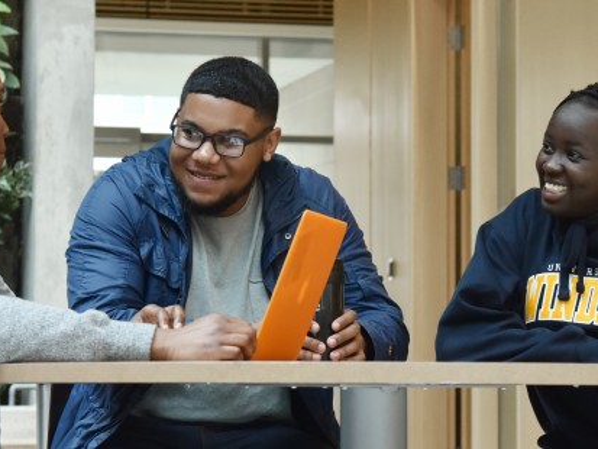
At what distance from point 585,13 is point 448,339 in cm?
283

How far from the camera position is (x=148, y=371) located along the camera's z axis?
6.46ft

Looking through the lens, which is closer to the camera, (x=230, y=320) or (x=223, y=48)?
(x=230, y=320)

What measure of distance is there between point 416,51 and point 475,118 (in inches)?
25.8

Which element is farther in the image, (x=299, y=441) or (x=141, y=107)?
(x=141, y=107)

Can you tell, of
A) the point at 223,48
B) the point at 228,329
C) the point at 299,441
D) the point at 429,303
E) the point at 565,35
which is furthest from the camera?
the point at 223,48

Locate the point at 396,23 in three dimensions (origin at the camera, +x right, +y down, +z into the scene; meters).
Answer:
(0.37, -0.76, 6.93)

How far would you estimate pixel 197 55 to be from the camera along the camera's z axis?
1127cm

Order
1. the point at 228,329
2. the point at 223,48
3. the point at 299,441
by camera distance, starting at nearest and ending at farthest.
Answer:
1. the point at 228,329
2. the point at 299,441
3. the point at 223,48

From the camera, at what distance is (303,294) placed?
223 cm

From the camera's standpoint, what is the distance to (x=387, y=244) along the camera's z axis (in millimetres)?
7094

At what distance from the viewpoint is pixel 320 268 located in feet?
7.40

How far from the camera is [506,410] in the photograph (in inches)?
235

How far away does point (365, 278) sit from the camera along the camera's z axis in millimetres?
2816

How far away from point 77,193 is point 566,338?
3.16 metres

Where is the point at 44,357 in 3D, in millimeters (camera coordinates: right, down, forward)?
(-287, 149, 2075)

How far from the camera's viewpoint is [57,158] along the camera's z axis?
5.47 metres

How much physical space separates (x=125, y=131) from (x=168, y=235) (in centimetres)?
863

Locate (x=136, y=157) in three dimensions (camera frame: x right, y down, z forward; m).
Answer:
(-0.25, -0.10, 2.81)

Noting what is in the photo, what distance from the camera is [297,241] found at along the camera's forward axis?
7.20 ft

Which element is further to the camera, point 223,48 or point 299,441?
point 223,48

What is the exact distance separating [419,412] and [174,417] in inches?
164

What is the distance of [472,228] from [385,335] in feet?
11.7
